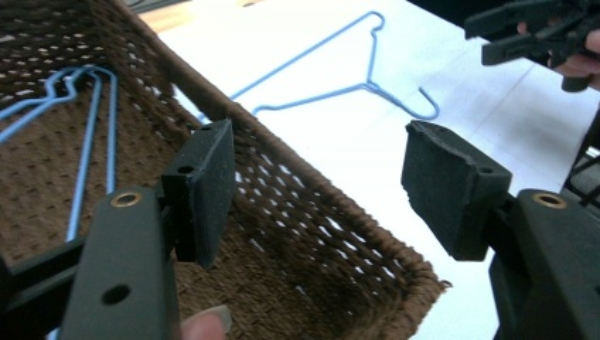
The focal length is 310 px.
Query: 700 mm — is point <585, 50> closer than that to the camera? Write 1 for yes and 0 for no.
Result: 1
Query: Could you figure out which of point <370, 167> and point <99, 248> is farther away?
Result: Point <370, 167>.
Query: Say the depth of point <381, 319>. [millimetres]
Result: About 130 mm.
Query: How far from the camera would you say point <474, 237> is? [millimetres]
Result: About 84 mm.
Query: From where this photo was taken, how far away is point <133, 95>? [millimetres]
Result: About 326 mm.
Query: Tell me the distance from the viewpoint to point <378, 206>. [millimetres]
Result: About 295 mm.
